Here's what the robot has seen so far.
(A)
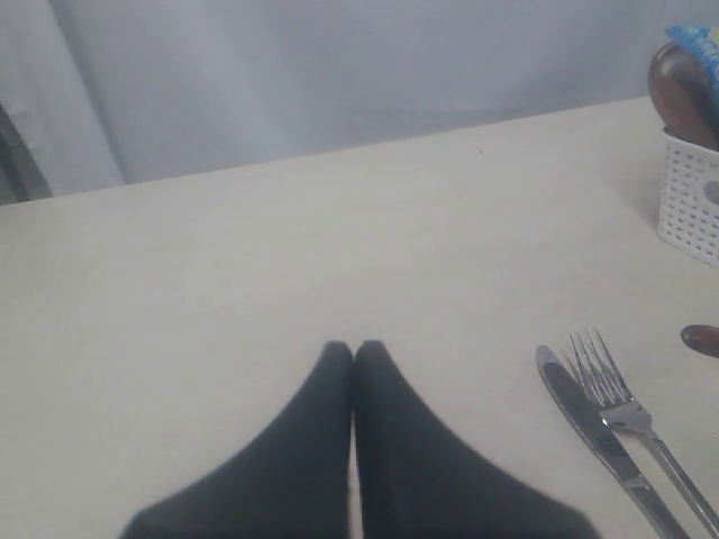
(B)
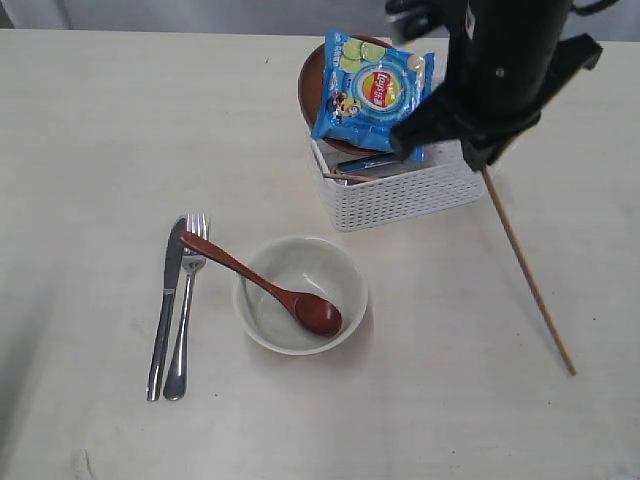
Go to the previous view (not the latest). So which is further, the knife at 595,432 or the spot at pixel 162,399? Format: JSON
{"estimate": "spot at pixel 162,399"}
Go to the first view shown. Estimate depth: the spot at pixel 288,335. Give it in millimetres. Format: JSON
{"estimate_mm": 409}
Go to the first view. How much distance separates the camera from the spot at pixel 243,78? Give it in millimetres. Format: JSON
{"estimate_mm": 770}
